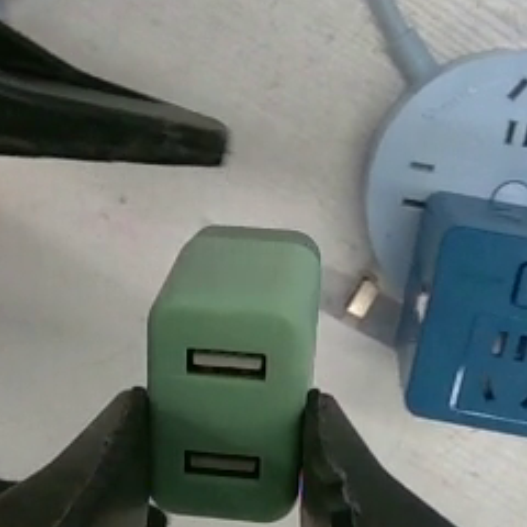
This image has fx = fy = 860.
Quick check: is the square green plastic plug at pixel 231,328 too wide for fingers that open to 1 centimetre?
Answer: yes
camera fixed. does the blue cube socket at pixel 523,295 move left or right to get centred horizontally?
Answer: left
Does moving the square green plastic plug at pixel 231,328 to where the blue cube socket at pixel 523,295 is mean moving it farther from the camera or closer to the camera?
Answer: farther
From the camera's view, compared with the square green plastic plug at pixel 231,328, is the blue cube socket at pixel 523,295 right or left?
Answer: right
